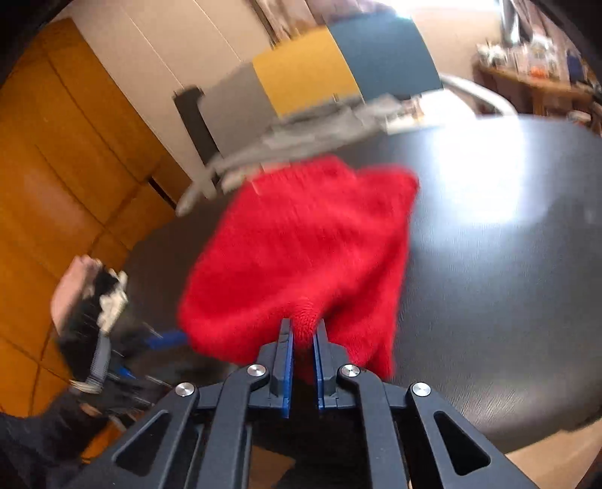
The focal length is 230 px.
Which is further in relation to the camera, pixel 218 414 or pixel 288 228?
pixel 288 228

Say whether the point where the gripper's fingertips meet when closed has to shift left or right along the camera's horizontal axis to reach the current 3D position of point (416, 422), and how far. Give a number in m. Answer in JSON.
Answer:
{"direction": "right", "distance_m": 0.036}

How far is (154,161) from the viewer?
1.216 m

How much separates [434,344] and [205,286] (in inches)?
8.67

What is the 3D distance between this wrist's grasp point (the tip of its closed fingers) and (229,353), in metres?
0.079

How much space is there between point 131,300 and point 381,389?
0.675 meters

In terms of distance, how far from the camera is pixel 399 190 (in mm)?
205

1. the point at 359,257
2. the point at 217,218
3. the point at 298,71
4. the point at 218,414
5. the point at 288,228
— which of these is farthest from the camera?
the point at 298,71

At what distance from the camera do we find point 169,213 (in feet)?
4.246

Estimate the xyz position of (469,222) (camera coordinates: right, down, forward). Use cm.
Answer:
(19.4, -4.7, 21.2)

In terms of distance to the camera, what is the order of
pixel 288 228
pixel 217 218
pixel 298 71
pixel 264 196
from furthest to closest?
pixel 298 71 → pixel 217 218 → pixel 264 196 → pixel 288 228

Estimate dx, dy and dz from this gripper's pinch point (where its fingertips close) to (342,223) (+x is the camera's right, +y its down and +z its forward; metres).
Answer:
(0.034, -0.070, 0.062)

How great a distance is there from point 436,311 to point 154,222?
1.451 m

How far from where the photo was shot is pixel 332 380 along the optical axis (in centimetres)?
7.7

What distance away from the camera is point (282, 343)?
10.1cm

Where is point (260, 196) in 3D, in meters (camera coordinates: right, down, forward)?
(-0.046, -0.077, 0.258)

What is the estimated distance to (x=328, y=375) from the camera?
0.255 feet

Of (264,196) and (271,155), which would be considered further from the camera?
(271,155)

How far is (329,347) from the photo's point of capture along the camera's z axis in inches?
3.85

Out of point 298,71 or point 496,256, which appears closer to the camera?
point 496,256

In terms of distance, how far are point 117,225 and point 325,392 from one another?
135.9 centimetres

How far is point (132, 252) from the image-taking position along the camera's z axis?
821mm

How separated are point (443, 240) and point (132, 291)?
0.737 meters

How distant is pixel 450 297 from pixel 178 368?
0.353 metres

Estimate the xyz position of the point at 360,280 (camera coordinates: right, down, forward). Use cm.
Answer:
(4.2, 1.2, 16.1)

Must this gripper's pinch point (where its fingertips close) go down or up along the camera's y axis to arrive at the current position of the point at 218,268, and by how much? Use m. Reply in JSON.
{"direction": "up", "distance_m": 0.032}

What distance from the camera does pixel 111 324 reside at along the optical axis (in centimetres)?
50.4
